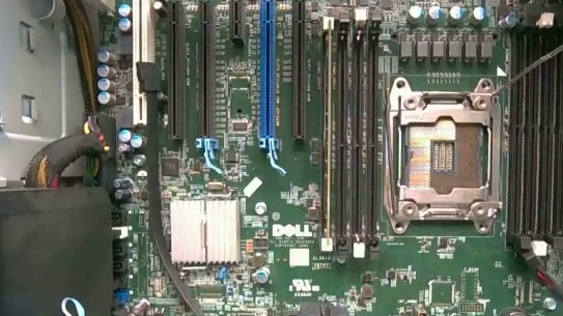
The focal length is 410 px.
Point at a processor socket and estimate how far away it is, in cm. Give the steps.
Location: (443, 133)
Endpoints: (443, 92), (443, 220)
Apparent span = 220 - 92 = 128 px
True span ≈ 8.4 cm
Distance = focal length × true span / apparent span = 410 × 8.4 / 128 = 26.9 cm
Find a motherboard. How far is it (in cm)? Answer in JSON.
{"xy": [354, 161], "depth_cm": 26.9}
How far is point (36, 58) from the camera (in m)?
0.224
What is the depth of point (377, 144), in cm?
26.9
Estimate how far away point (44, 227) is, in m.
0.190
